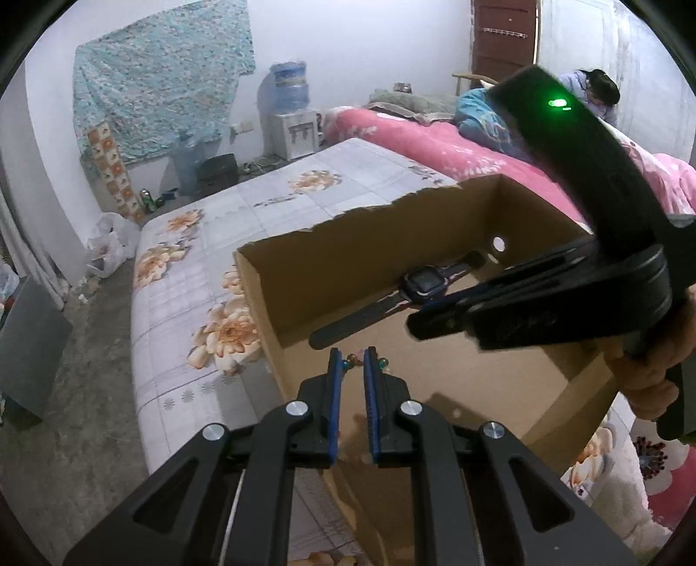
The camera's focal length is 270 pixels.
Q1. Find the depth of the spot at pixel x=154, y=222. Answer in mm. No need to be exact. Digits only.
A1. 449

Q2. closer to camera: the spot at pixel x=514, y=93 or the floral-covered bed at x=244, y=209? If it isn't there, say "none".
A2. spot at pixel x=514, y=93

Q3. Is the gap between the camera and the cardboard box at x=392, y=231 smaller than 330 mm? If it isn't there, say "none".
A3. yes

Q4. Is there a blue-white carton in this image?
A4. no

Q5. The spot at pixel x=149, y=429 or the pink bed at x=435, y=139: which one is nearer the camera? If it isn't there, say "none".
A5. spot at pixel x=149, y=429

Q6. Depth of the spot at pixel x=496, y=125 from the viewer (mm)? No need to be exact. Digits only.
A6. 528

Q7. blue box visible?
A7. no

